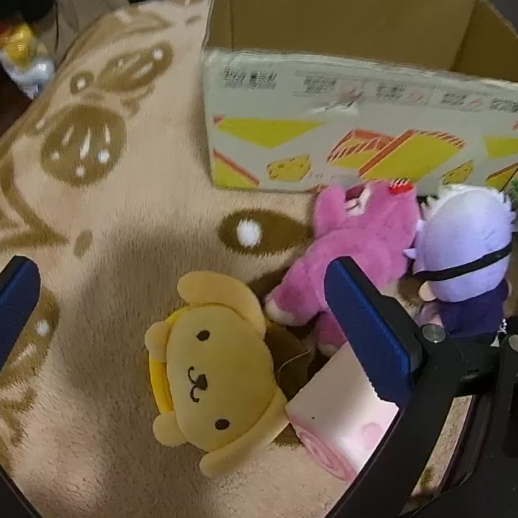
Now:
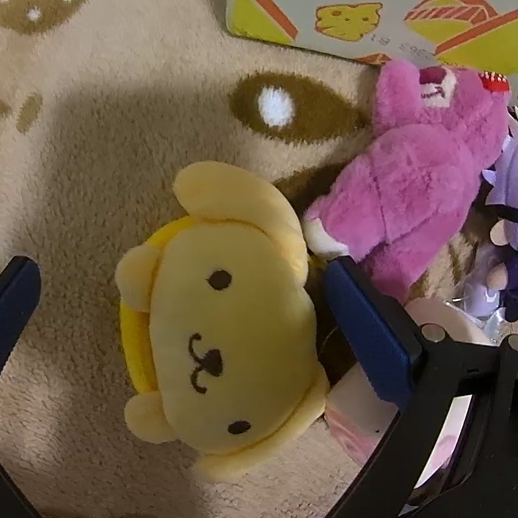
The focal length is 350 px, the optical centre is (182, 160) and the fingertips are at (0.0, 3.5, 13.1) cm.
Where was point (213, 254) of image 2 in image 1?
[200, 322]
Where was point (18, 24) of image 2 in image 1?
[68, 177]
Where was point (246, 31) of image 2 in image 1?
[226, 184]
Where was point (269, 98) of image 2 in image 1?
[244, 227]
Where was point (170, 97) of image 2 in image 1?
[179, 231]
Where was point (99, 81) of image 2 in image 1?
[131, 222]
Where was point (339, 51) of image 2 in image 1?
[291, 188]
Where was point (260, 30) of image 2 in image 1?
[235, 182]
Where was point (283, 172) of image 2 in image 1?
[255, 275]
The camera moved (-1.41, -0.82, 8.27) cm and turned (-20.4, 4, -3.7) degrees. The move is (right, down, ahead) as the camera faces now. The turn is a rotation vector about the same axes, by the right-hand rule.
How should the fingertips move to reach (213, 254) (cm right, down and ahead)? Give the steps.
In image 1: (200, 322)
Lens distortion: too large to triangulate
Depth ≈ 10.0 cm
Right of the camera = (x - centre x) · depth / focal length = (213 - 182) · 10.0 / 350 = 0.9 cm
Down from the camera = (y - centre y) · depth / focal length = (254 - 160) · 10.0 / 350 = 2.7 cm
Offset = (right, down, depth) - fingertips = (0.9, 2.7, 10.0) - (0.0, 3.5, 13.1) = (0.9, -0.8, -3.1) cm
Is that point where the fingertips would close? maybe
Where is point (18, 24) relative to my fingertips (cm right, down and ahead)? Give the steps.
In image 1: (68, 177)
Lens distortion: too large to triangulate
Depth ≈ 18.7 cm
Right of the camera ≈ -10.2 cm
Down from the camera ≈ -8.4 cm
Offset = (right, down, depth) - fingertips = (-10.2, -8.4, 18.7) - (0.0, 3.5, 13.1) = (-10.2, -11.9, 5.6) cm
Is that point where the fingertips would close? no
